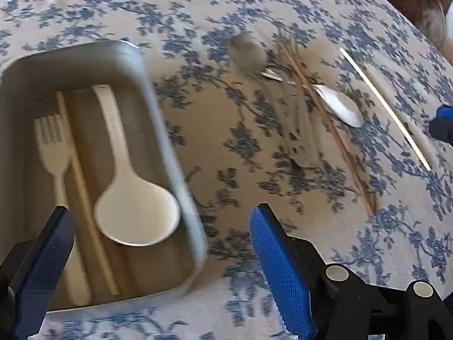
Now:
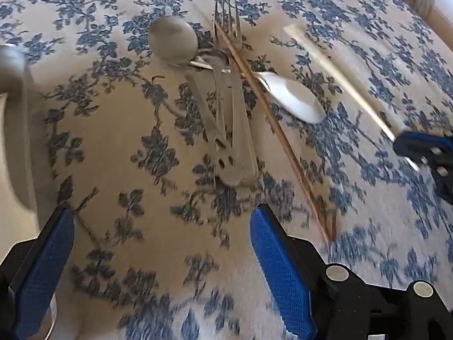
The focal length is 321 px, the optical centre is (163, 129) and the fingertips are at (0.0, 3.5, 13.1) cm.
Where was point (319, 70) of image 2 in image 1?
[357, 87]
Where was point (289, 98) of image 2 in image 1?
[339, 106]
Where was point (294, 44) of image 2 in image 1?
[337, 65]
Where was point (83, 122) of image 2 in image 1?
[180, 113]
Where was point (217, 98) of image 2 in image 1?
[286, 103]
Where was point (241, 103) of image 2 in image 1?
[303, 108]
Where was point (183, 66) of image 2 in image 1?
[257, 76]
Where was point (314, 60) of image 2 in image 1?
[353, 79]
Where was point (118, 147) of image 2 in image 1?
[212, 135]
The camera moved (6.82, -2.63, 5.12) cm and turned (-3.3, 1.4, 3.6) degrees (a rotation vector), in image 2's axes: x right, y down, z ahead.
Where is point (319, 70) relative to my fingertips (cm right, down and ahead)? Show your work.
In image 1: (357, 87)
Lens distortion: too large to triangulate
Estimated depth ≈ 27.8 cm
Right of the camera ≈ 15.0 cm
Down from the camera ≈ -5.6 cm
Offset = (right, down, depth) − fingertips = (15.0, -5.6, 27.8) − (0.0, 3.5, 13.1) = (15.0, -9.1, 14.7) cm
Between the fingers? no
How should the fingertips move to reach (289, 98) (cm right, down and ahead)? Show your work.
In image 1: (339, 106)
Lens distortion: too large to triangulate
Estimated depth ≈ 23.7 cm
Right of the camera ≈ 9.9 cm
Down from the camera ≈ -2.4 cm
Offset = (right, down, depth) − fingertips = (9.9, -2.4, 23.7) − (0.0, 3.5, 13.1) = (9.9, -5.9, 10.6) cm
Between the fingers? no
